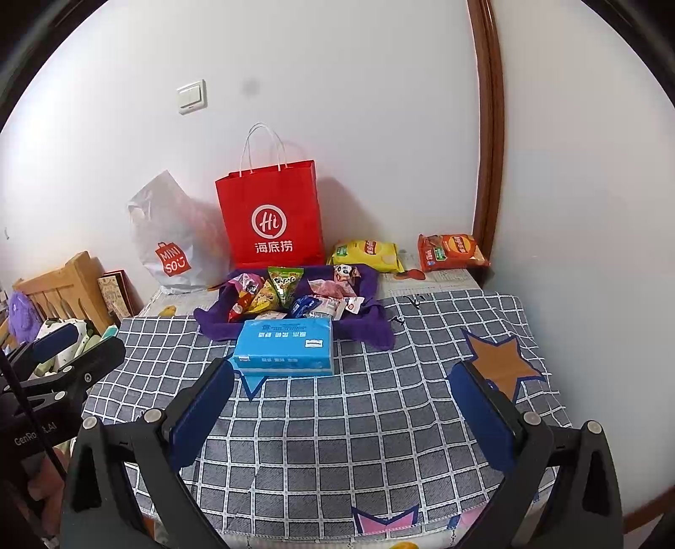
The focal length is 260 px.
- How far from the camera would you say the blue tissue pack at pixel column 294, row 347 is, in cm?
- 38.1 centimetres
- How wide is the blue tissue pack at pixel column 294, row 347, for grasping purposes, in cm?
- 9.4 centimetres
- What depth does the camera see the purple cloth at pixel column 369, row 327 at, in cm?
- 45.0 centimetres
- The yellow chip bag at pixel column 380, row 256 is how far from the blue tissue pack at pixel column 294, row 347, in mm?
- 358 millimetres
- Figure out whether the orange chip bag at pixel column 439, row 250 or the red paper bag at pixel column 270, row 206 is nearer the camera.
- The red paper bag
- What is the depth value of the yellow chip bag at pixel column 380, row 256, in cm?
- 64.8 centimetres
